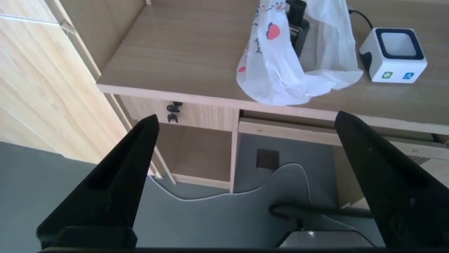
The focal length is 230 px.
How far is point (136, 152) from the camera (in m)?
0.099
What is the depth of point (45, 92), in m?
0.664
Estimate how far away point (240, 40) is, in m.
0.600
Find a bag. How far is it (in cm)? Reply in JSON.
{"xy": [281, 67], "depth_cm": 39.9}
